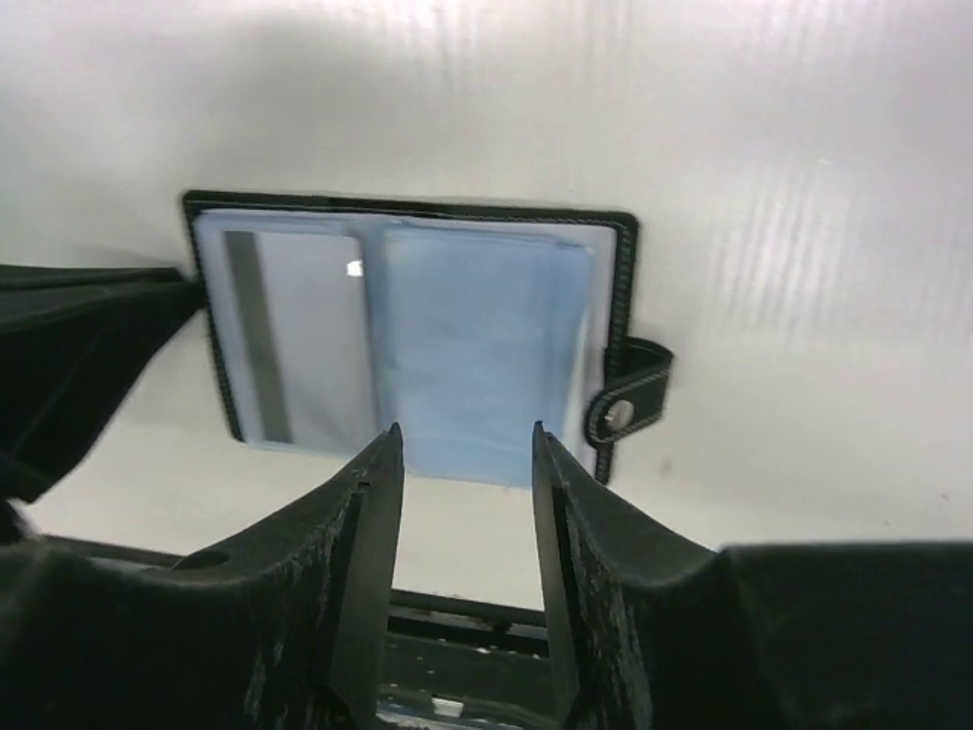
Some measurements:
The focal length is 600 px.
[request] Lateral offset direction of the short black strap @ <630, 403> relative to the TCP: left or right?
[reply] right
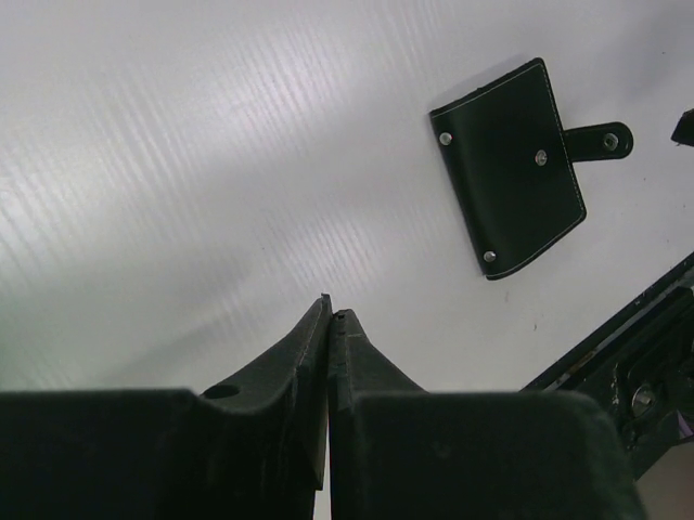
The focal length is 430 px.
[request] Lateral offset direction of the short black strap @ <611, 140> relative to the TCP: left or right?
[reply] right
